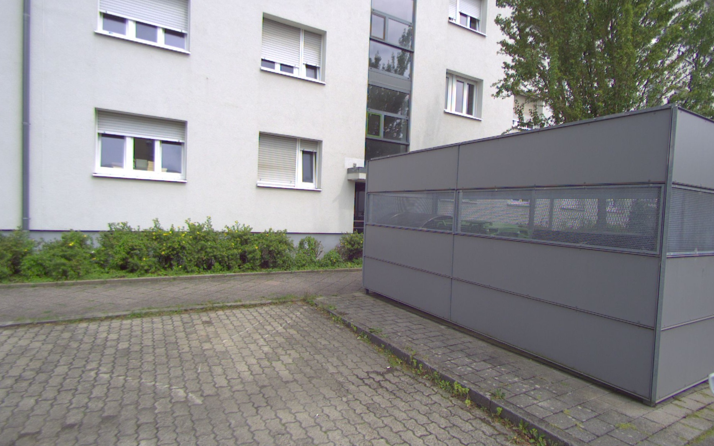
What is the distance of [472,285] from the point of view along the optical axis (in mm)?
4460

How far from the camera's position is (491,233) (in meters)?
4.22

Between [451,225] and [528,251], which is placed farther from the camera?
[451,225]

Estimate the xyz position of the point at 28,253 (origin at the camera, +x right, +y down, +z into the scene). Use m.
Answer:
(-5.39, 0.47, 6.25)

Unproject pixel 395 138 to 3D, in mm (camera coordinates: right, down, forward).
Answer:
(1193, -2512, 11755)

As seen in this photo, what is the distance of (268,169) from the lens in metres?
9.92

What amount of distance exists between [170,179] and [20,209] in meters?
2.66

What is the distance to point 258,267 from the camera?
780 cm

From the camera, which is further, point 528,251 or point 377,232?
point 377,232

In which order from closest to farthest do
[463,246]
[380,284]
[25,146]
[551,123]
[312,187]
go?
1. [551,123]
2. [463,246]
3. [380,284]
4. [25,146]
5. [312,187]

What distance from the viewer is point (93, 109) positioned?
26.3 feet

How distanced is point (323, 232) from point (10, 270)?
6.45m

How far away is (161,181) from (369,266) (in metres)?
5.25

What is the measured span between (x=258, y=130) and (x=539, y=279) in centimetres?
796

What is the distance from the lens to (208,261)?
26.6ft

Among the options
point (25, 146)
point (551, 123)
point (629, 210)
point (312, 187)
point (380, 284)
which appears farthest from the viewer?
point (312, 187)

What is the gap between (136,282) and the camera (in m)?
6.34

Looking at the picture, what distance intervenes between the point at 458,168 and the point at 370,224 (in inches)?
87.7

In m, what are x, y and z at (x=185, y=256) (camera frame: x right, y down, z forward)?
(-3.44, 0.64, 7.58)

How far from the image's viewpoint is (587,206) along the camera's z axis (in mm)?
3339

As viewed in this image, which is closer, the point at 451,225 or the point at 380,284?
the point at 451,225

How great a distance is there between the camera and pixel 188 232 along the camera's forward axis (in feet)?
25.4

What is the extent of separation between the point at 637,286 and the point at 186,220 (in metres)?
7.93
